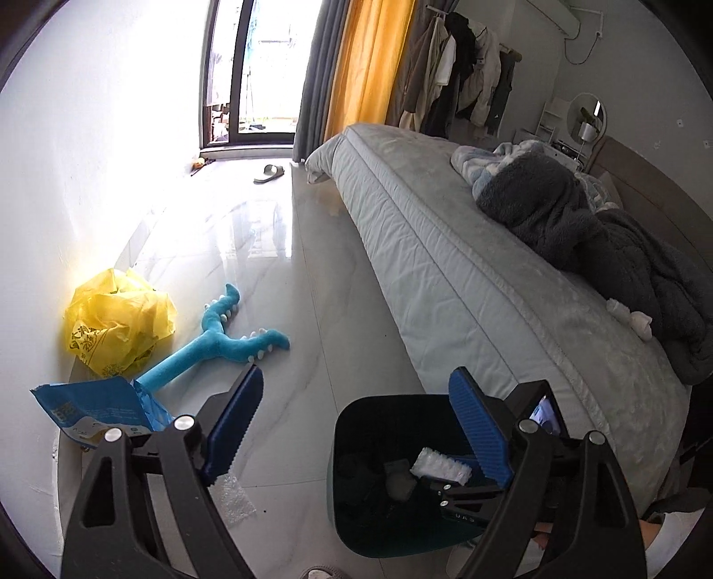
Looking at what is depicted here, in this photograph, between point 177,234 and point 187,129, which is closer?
point 177,234

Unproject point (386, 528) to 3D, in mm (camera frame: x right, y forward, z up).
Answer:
(61, 392, -458)

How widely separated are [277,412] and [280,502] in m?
0.212

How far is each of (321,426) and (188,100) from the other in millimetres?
1887

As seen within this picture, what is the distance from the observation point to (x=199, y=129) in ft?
4.913

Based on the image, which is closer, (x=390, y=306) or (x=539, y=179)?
(x=539, y=179)

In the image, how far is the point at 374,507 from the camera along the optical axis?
0.424m

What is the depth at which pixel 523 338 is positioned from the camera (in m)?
0.293

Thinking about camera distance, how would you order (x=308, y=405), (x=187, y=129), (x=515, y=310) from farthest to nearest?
(x=187, y=129) > (x=308, y=405) > (x=515, y=310)

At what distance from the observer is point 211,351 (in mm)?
604

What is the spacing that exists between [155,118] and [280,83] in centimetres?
113.0

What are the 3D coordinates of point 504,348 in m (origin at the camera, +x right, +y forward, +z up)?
(0.194, 0.313, -0.069)

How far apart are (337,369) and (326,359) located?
0.039 m

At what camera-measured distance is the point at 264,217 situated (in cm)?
114.1

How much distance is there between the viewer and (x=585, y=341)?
0.839ft

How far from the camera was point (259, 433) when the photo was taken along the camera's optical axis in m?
0.524

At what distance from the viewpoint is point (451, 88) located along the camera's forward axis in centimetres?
132.5

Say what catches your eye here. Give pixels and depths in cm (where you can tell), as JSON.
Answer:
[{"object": "glossy white marble tile floor", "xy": [308, 285], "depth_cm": 88.3}, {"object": "dark-framed glass balcony door", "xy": [250, 75]}, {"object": "pale grey quilted cover", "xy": [445, 249], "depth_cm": 43.8}, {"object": "rack", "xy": [463, 84]}]
